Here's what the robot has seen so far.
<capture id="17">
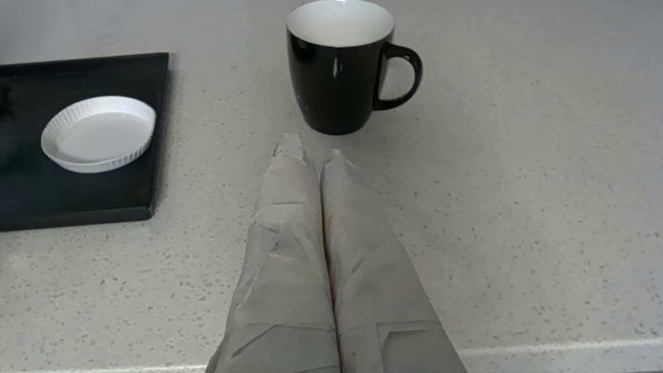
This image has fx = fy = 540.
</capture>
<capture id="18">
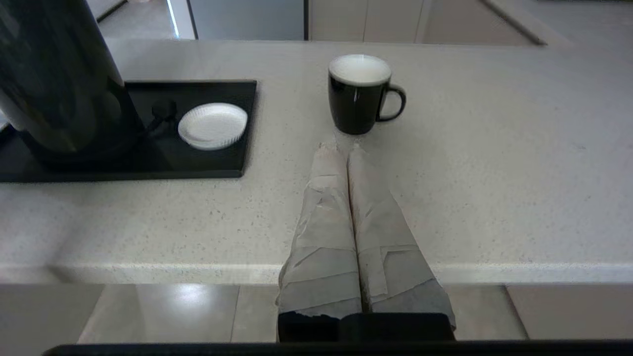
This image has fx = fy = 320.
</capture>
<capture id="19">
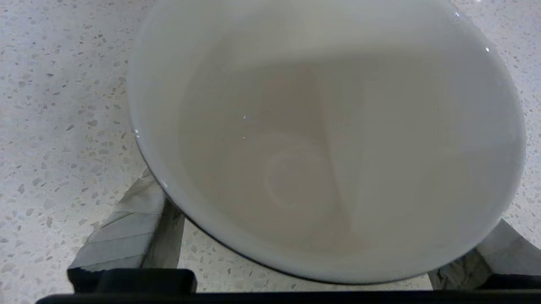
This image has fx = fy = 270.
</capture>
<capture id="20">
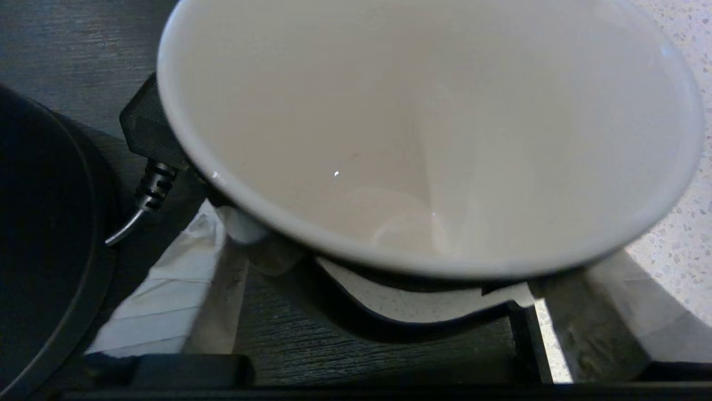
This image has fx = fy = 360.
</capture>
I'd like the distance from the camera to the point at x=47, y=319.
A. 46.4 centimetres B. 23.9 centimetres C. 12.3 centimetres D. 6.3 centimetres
C
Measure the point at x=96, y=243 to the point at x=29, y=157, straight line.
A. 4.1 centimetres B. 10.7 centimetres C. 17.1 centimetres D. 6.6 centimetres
A
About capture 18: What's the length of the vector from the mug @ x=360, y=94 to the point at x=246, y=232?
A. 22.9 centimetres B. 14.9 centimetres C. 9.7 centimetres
A
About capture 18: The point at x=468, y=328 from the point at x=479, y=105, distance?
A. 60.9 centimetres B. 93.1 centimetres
B
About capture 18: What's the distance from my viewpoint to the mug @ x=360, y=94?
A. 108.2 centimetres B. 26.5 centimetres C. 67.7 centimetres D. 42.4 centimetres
D
